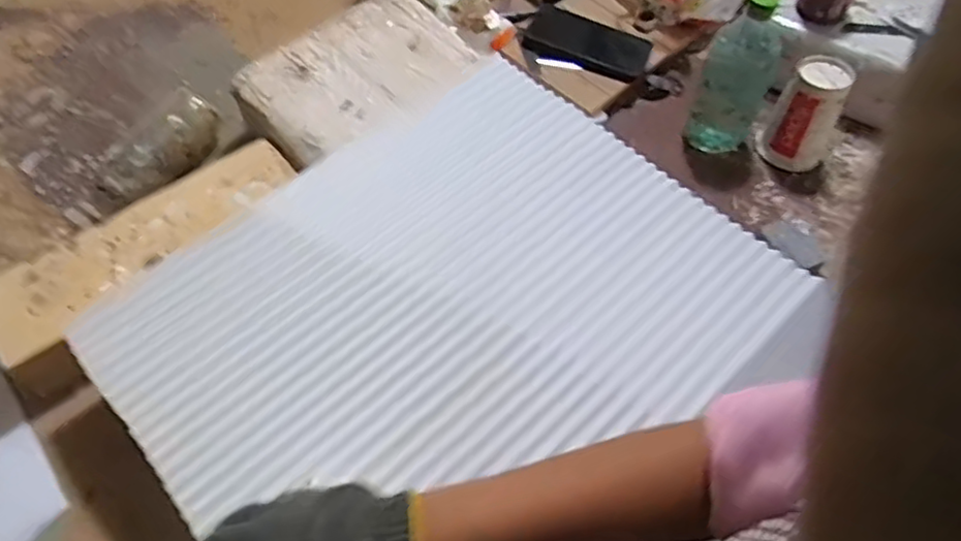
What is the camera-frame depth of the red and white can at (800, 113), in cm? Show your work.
Opposite edges: (839, 58), (779, 169)
Real size across the view ≈ 15.6 cm
Size in the image = √((839 − 779)² + (169 − 58)²) = 126 px
Focal length ≈ 690 px
Depth = focal length × real size / size in the image = 690 × 15.6 / 126 = 85.4 cm
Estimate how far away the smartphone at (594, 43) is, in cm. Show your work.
Opposite edges: (528, 25), (645, 68)
Real size across the view ≈ 17.1 cm
Size in the image = √((645 − 528)² + (68 − 25)²) = 125 px
Depth = focal length × real size / size in the image = 690 × 17.1 / 125 = 94.4 cm
